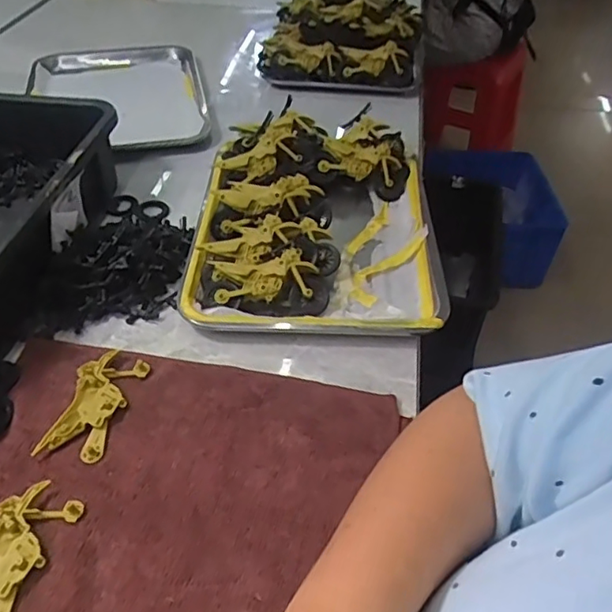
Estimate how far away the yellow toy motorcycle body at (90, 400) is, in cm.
47.1
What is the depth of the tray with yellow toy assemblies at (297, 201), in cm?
63.8
